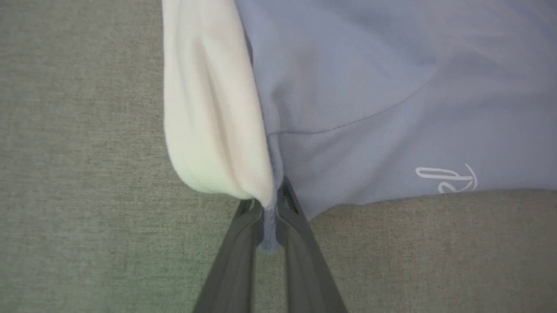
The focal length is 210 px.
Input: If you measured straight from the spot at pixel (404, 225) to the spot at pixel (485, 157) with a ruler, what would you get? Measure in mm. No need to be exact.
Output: 75 mm.
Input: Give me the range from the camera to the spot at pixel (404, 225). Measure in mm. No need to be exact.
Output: 124 mm.
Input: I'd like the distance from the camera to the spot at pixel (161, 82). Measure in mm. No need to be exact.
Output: 118 mm.
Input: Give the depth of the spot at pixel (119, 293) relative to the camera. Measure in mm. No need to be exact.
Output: 95 mm.
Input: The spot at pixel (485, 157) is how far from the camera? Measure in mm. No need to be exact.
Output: 136 mm.
